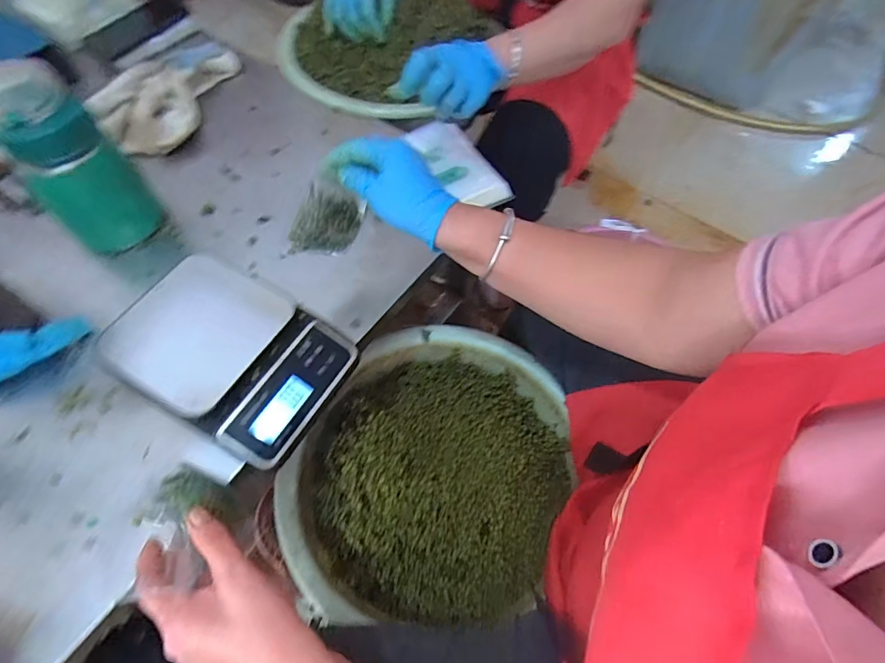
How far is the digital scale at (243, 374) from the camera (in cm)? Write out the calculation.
Edges: (136, 300), (312, 419)
Physical size ≈ 21.1 cm
Size in the image = √((312 − 136)² + (419 − 300)²) = 212 px
Focal length ≈ 460 px
Distance = focal length × physical size / size in the image = 460 × 21.1 / 212 = 45.8 cm
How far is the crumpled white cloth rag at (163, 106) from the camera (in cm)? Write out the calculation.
Edges: (112, 138), (231, 50)
Physical size ≈ 21.5 cm
Size in the image = √((231 − 112)² + (138 − 50)²) = 148 px
Distance = focal length × physical size / size in the image = 460 × 21.5 / 148 = 66.8 cm
